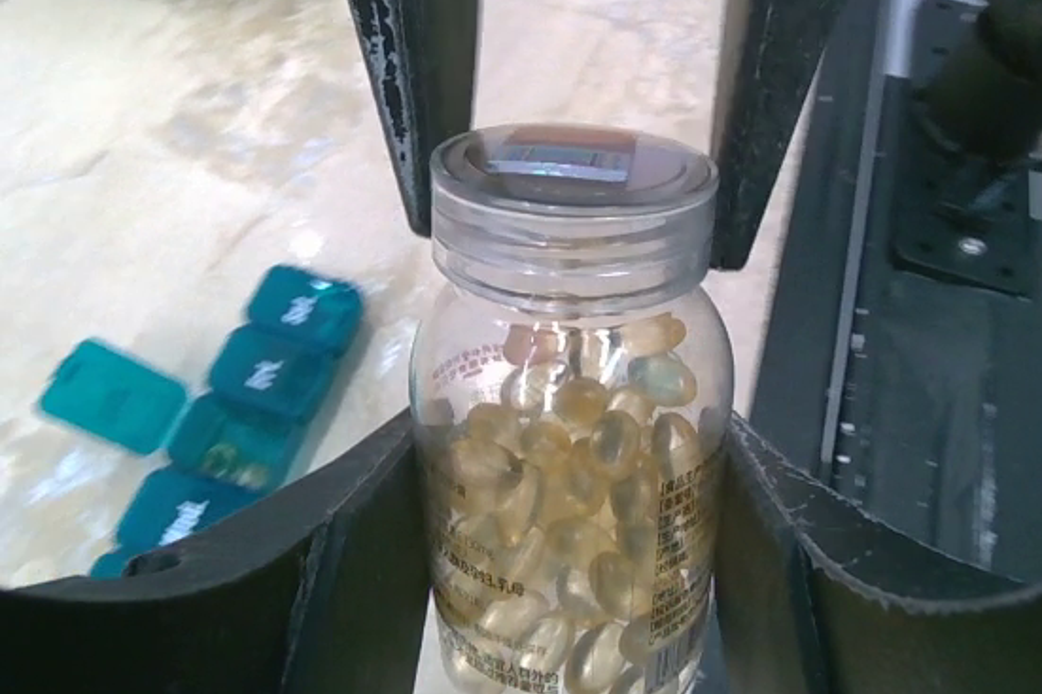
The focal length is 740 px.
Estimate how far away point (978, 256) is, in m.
0.35
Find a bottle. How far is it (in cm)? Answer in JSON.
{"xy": [573, 373], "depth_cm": 9.5}
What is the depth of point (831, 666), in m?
0.06
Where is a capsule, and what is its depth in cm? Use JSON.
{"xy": [594, 664], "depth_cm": 11.4}
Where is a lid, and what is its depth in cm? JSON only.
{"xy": [556, 216], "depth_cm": 8.6}
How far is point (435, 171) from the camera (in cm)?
9.5
